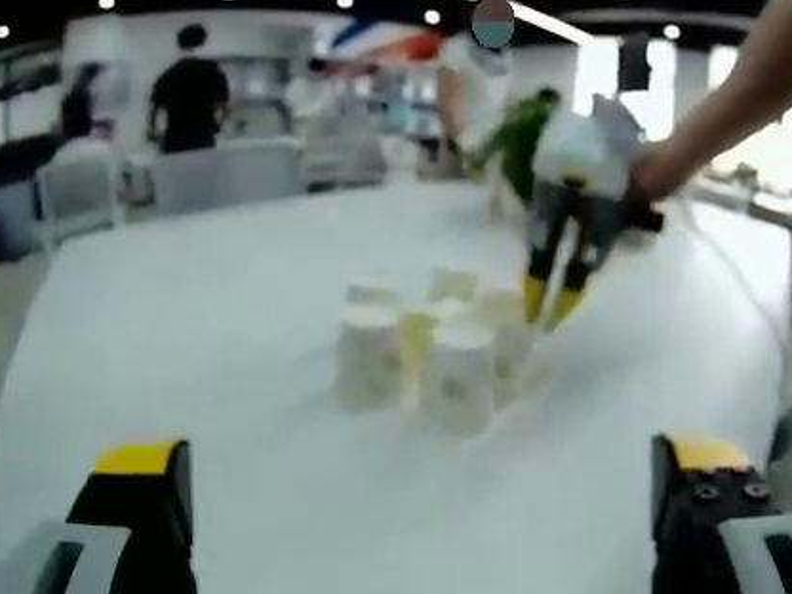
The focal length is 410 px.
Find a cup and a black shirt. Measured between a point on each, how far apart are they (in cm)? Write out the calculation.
Cup: pixel (366, 353), depth ≈ 33.6 cm
Black shirt: pixel (189, 92), depth ≈ 198.0 cm
Gap across the image ≈ 170.1 cm
Depth gap = 198.0 − 33.6 = 164.4 cm
Total distance = √(gap across the image² + depth gap²) = √(170.1² + 164.4²) = 236.6 cm
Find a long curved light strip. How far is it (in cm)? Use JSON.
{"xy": [574, 35], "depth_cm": 446.7}
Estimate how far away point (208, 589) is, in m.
0.17
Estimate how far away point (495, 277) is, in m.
0.64
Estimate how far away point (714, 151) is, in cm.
27.1
